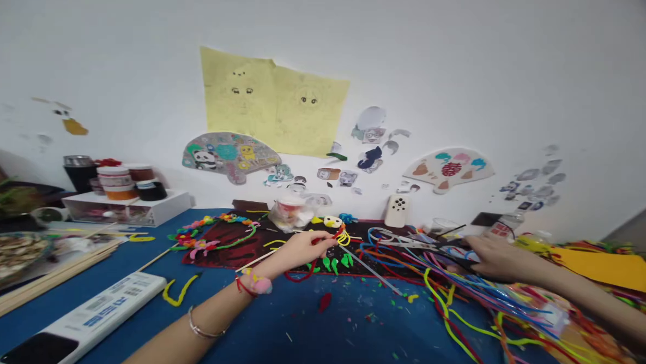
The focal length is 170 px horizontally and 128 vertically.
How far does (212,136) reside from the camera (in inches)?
21.72

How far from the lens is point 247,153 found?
57.6 centimetres

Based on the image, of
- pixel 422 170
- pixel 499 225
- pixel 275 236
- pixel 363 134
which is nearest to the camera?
pixel 275 236

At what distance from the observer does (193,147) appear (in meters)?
0.563

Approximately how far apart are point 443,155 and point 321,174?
439 mm

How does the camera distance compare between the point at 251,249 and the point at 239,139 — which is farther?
the point at 239,139

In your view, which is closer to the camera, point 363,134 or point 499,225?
point 363,134

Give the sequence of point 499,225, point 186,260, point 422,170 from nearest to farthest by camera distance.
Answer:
point 186,260, point 422,170, point 499,225

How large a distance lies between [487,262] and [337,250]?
311mm

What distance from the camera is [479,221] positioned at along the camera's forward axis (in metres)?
0.810

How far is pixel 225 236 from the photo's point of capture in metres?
0.449

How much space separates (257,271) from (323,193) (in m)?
0.477

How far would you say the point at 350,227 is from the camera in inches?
24.91

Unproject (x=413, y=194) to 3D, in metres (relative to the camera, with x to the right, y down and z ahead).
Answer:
(0.355, 0.068, 0.706)

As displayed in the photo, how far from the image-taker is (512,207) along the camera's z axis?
31.25 inches

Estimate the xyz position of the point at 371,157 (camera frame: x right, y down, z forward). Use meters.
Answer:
(0.166, -0.113, 0.627)

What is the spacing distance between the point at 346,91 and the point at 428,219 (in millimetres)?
728

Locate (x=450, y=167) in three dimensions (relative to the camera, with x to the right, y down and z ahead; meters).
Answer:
(0.462, -0.068, 0.672)

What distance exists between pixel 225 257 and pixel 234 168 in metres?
0.380

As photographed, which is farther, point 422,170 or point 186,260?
point 422,170

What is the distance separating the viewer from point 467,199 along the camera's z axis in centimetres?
74.5

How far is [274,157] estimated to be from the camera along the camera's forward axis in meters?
0.587

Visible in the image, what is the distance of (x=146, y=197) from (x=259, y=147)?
1.306 feet
